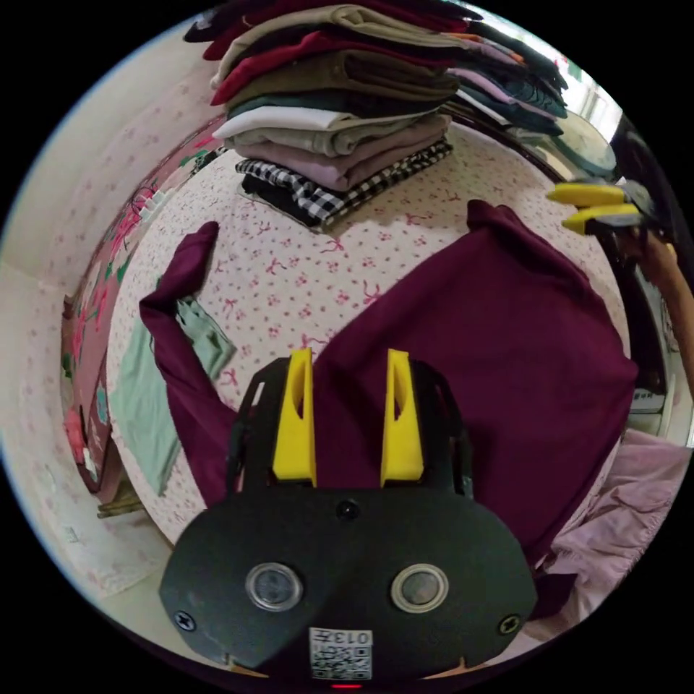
What is the distance between the camera and the point at (227, 261) (cm)?
About 25.8 cm
What is the distance between the camera and the point at (431, 275) (cm)?
About 19.5 cm
What is the distance between the camera and the point at (333, 397) (cm)?
About 19.9 cm
